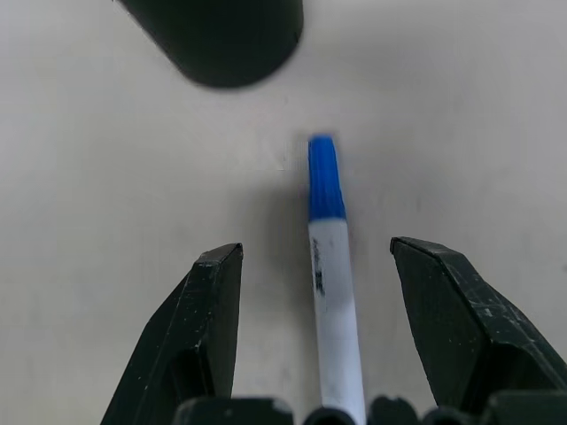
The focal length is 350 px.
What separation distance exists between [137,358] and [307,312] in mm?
73

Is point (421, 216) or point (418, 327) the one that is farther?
point (421, 216)

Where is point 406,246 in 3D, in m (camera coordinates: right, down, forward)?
(0.035, 0.009, 0.099)

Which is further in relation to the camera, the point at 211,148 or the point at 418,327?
the point at 211,148

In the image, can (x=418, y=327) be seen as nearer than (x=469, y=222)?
Yes

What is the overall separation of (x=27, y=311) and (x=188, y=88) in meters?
0.115

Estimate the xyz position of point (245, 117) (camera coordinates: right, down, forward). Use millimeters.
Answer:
(-16, -41, 146)

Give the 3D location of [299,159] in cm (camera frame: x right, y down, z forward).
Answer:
(0.6, -2.1, 13.8)

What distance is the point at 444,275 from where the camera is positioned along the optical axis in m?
0.074

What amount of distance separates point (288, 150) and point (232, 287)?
0.217 feet

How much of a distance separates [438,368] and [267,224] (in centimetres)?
7.7

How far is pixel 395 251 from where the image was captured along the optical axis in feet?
0.352

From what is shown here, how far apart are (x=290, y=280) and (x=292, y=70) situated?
87mm

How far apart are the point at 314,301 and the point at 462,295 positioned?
0.064 metres

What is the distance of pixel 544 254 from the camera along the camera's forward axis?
118 millimetres

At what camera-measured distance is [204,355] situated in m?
0.062

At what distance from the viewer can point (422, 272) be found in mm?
85

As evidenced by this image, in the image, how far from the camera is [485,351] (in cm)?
6.1

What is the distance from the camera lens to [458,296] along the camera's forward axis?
0.226 ft

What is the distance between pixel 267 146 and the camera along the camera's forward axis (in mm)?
141

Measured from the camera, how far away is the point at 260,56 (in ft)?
0.450
